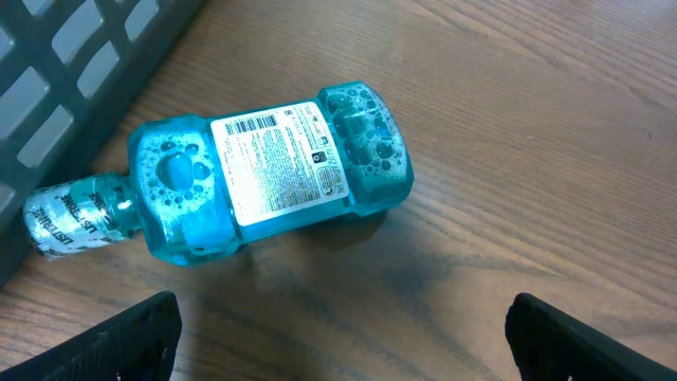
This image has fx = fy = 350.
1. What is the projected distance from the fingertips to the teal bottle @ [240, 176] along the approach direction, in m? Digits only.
0.072
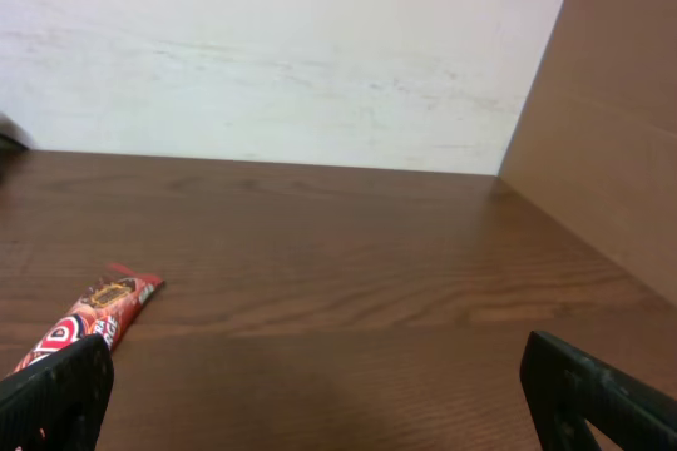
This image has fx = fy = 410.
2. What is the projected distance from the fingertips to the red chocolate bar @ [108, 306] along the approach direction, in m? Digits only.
0.165
